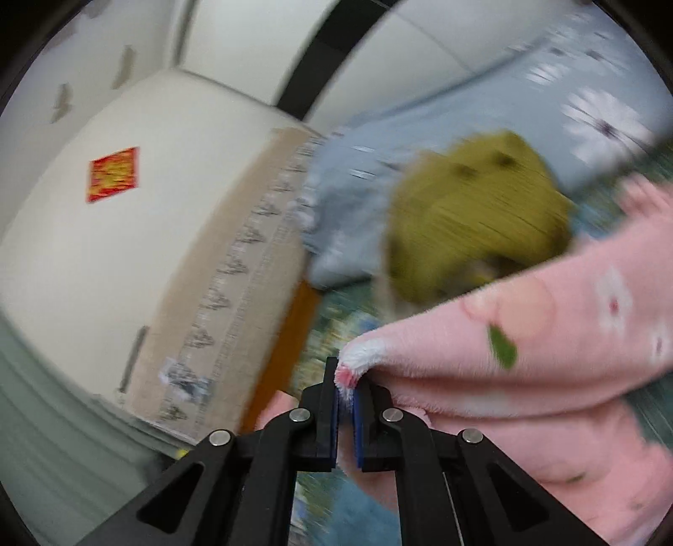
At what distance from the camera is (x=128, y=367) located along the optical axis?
893mm

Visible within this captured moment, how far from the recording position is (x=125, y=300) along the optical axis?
0.950m

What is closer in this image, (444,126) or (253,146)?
(444,126)

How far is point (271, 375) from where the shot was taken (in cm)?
102.0

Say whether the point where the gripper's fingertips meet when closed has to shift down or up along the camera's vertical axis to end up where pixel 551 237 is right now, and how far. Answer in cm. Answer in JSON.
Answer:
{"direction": "up", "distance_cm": 10.4}

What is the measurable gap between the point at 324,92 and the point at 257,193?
2.968 ft

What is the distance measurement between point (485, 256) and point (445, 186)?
164mm

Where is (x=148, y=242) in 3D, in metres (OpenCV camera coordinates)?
(-1.001, -0.270, 1.050)

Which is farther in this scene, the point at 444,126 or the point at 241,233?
the point at 241,233

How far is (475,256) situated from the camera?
0.959ft

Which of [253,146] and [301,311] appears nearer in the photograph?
[301,311]

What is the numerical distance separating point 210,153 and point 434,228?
5.058 ft

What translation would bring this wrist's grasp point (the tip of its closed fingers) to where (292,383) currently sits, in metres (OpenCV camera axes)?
(-0.205, 0.344, 0.912)

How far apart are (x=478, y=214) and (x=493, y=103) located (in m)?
0.626

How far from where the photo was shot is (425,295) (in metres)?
0.402

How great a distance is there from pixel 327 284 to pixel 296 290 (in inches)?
5.81

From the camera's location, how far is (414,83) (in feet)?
3.586

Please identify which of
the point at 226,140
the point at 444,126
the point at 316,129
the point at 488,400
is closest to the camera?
the point at 488,400

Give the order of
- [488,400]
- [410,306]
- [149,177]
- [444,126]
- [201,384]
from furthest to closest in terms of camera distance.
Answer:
[149,177], [201,384], [444,126], [410,306], [488,400]

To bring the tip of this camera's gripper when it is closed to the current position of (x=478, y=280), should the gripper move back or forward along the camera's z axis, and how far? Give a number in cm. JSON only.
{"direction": "forward", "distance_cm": 17.1}

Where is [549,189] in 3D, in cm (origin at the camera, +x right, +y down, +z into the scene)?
(28.1, -14.2, 24.3)

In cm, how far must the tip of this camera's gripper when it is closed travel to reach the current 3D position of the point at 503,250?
24.8

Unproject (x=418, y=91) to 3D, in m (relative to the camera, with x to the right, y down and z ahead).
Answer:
(0.458, -1.202, 1.132)

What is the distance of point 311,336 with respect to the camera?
1.109 meters

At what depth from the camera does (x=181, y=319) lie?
2.971 feet

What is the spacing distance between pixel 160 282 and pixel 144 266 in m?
0.132

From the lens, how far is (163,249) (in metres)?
1.087
